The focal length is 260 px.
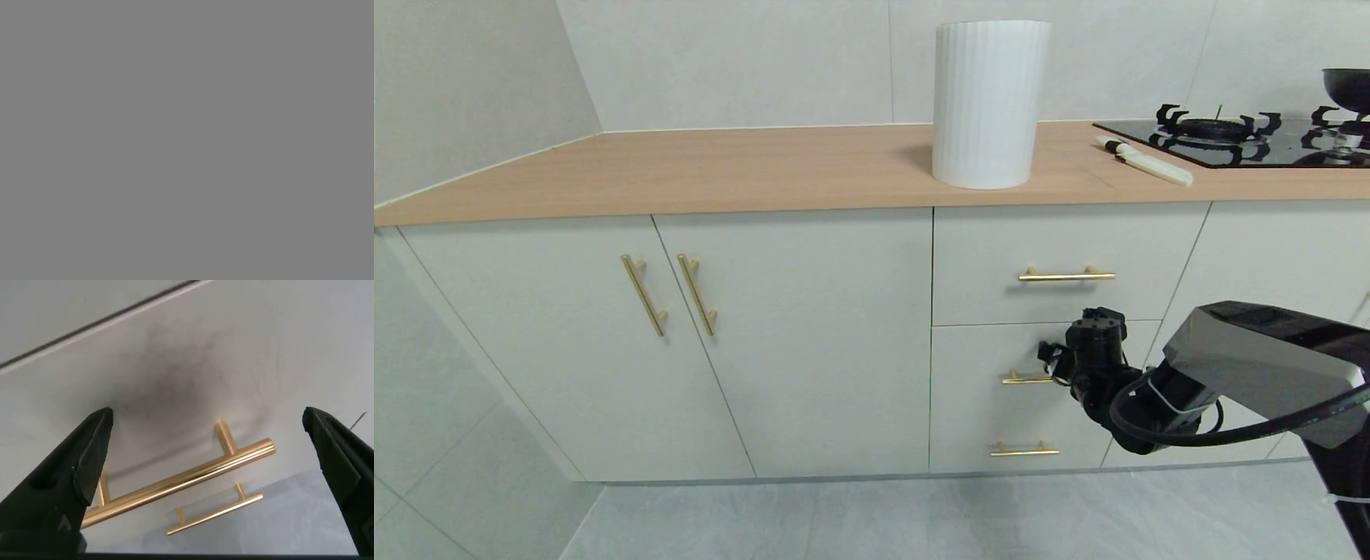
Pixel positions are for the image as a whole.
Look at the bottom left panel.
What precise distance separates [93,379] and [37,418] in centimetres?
4.3

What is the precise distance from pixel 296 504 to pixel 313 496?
40mm

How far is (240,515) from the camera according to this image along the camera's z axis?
23.54 inches

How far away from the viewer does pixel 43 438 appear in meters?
0.154

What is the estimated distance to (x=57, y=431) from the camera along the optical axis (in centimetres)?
15.3

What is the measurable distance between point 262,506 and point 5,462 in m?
0.547

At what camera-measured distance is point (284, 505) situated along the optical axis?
1.898 feet

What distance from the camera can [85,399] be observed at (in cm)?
13.9

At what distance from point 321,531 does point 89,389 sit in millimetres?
587

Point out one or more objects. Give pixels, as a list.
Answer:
- gold handle [184,478]

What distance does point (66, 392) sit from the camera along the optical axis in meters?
0.132

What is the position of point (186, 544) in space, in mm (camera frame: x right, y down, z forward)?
(-1, 296, 602)

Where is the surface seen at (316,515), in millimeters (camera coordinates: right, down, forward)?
(284, 210, 554)

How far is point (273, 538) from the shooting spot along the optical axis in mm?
560

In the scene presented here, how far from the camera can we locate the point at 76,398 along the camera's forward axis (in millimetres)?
137
